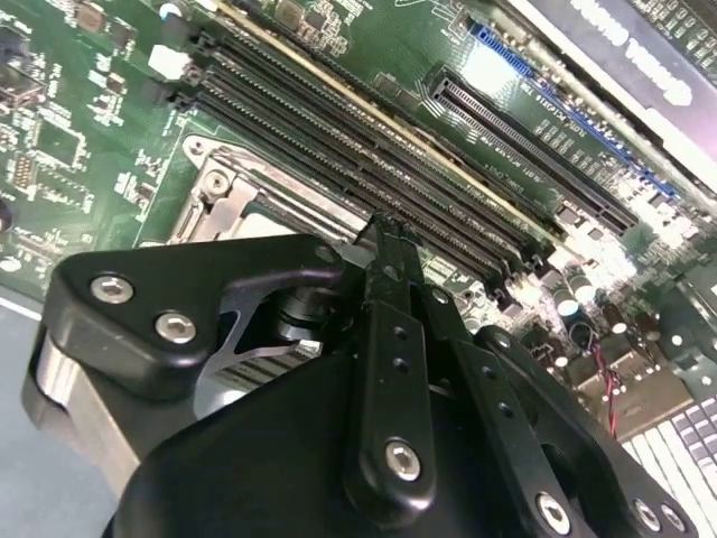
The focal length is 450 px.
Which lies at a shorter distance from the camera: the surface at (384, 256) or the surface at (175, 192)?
the surface at (384, 256)
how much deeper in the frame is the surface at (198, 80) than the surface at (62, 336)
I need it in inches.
approximately 2.8 inches
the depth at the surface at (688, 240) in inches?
approximately 6.8 inches
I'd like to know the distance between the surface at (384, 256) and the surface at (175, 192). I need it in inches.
approximately 3.8 inches
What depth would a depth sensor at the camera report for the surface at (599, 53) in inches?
approximately 2.9 inches
